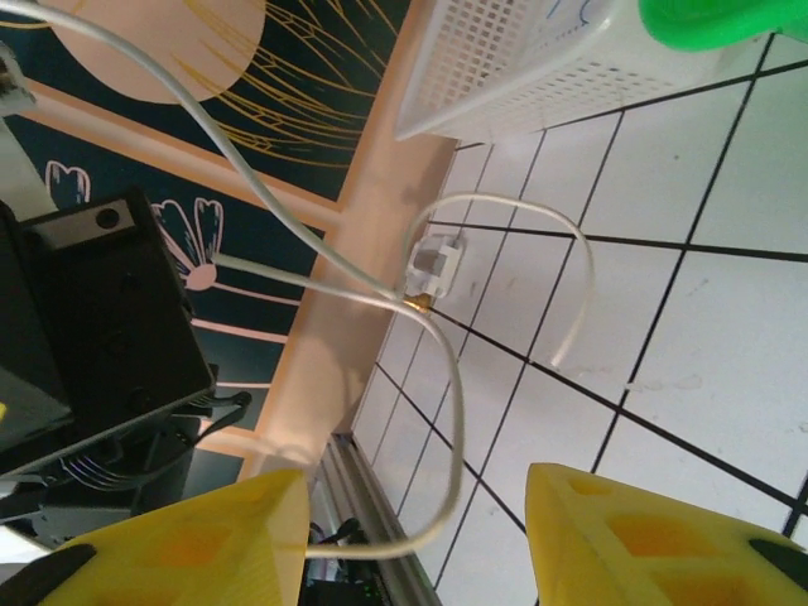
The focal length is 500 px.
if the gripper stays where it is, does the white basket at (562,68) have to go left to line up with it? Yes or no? Yes
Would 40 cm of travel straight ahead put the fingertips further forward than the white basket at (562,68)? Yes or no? Yes
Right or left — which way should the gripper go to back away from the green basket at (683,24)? left
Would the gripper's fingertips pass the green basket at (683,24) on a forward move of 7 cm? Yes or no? No
